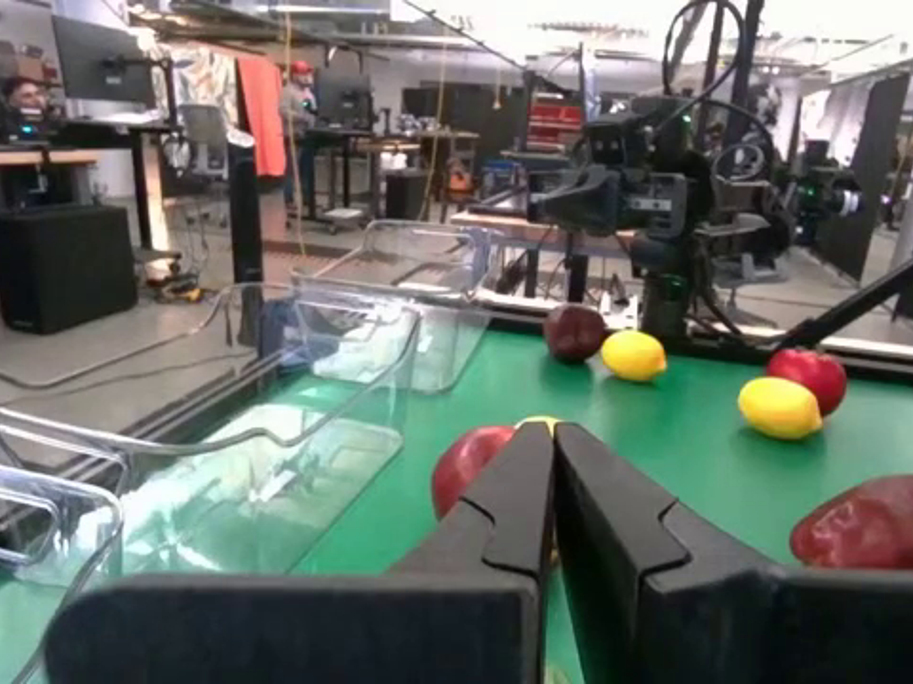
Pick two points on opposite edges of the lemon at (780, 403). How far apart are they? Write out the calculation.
Real size: about 4.8 cm
Edge pixels: (775, 435), (785, 381)
Size in the image = sqrt((785 - 775)^2 + (435 - 381)^2) = 55 px
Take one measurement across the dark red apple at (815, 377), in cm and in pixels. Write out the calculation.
Real size: about 6.8 cm
Edge pixels: (781, 351), (843, 398)
Size in the image = sqrt((843 - 781)^2 + (398 - 351)^2) = 78 px
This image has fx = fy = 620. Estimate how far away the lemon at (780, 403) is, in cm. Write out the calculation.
Depth = focal length * real size / size in the image = 620 * 4.8 / 55 = 54.1 cm
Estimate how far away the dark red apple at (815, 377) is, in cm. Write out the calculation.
Depth = focal length * real size / size in the image = 620 * 6.8 / 78 = 54.1 cm
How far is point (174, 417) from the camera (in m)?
0.477
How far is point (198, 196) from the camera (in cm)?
456.9
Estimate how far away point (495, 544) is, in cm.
6.3
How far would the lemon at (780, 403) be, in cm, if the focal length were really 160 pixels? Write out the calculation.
Depth = focal length * real size / size in the image = 160 * 4.8 / 55 = 14.0 cm
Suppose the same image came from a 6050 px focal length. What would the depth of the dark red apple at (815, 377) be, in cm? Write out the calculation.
Depth = focal length * real size / size in the image = 6050 * 6.8 / 78 = 527.4 cm
